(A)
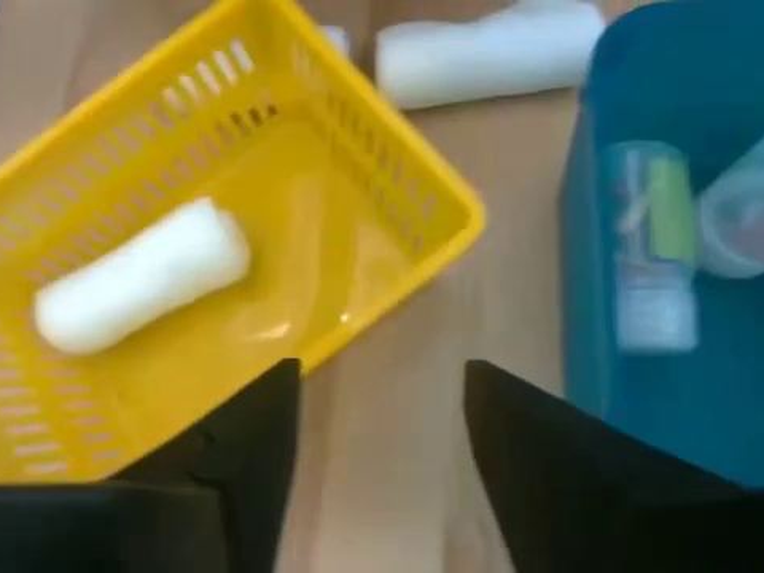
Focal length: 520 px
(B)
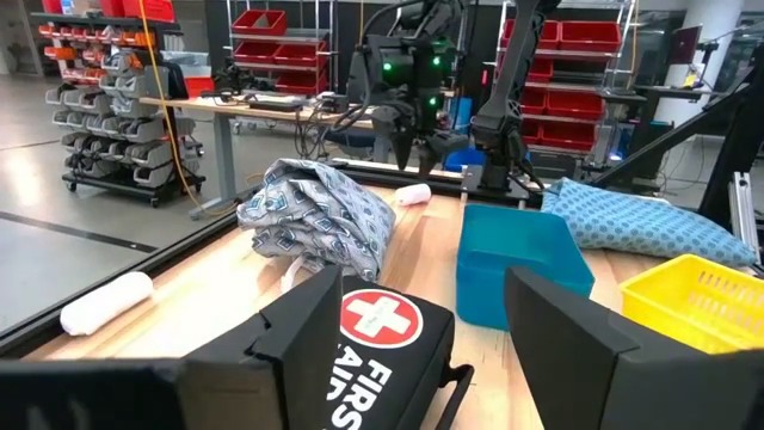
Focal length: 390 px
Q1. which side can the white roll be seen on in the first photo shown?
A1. left

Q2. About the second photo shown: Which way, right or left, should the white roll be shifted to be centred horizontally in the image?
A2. right

